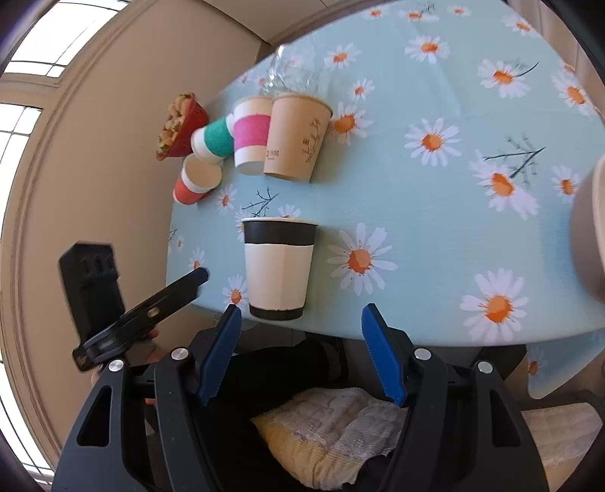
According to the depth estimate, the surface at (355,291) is 0.208 m from the camera.
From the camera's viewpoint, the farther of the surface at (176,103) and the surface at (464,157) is the surface at (176,103).
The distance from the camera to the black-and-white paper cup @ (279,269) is 0.200 m.
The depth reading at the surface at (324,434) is 0.314 m.
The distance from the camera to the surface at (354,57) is 0.231 m.
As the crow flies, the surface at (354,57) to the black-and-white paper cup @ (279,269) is 0.301 m.
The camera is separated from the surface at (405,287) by 0.180 m.
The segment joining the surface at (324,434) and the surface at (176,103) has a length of 0.782 m.
